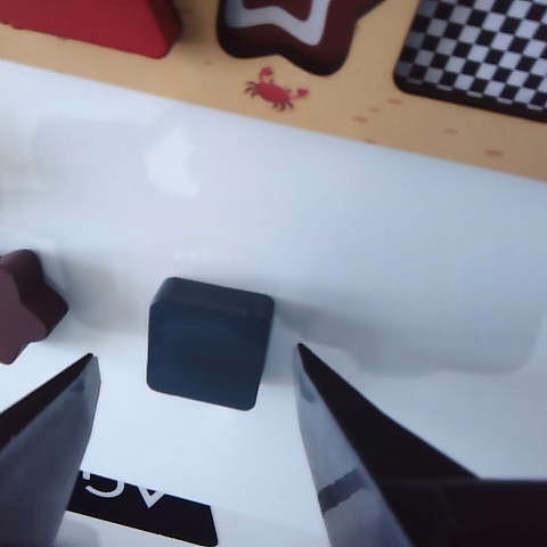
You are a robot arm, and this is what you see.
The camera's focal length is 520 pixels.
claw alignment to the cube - right by 0.2 in; up by 0.2 in
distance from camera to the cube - 5.4 in
